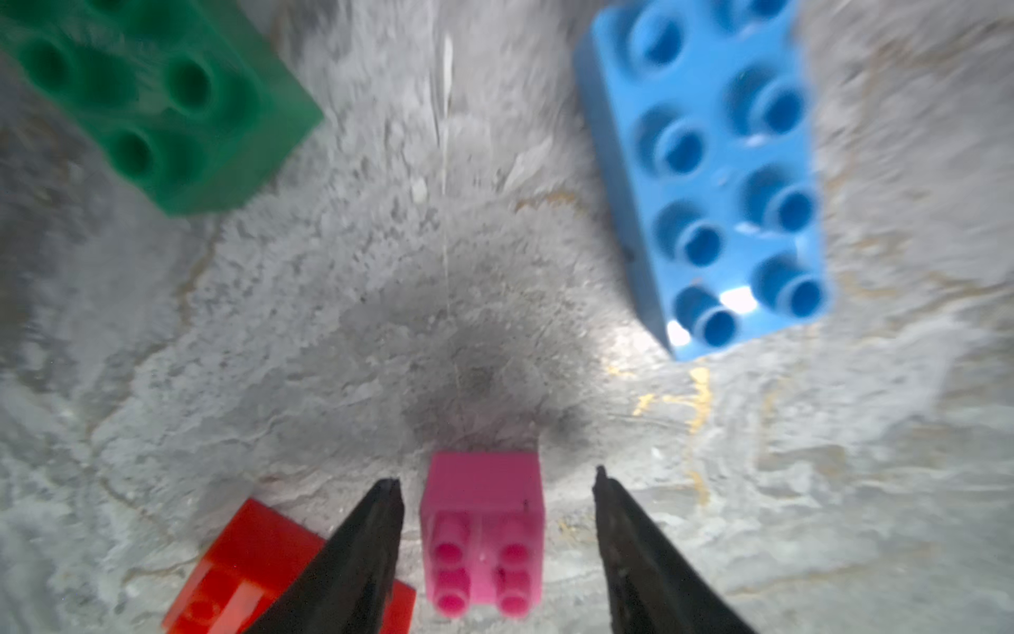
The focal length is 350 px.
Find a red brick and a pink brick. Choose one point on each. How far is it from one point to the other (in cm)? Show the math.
Red brick: at (242, 571), depth ≈ 9.7 cm
Pink brick: at (483, 527), depth ≈ 8.7 cm
Offset across the image ≈ 6.9 cm
Depth offset = 9.7 - 8.7 = 1.0 cm
Total distance = √(offset across the image² + depth offset²) = √(6.9² + 1.0²) = 7.0 cm
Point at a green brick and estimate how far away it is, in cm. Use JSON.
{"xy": [165, 93], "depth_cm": 5.8}
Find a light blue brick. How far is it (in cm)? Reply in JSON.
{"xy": [708, 176], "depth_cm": 6.4}
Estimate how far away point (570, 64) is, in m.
0.075
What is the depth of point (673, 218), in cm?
6.6
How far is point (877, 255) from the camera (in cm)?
8.6
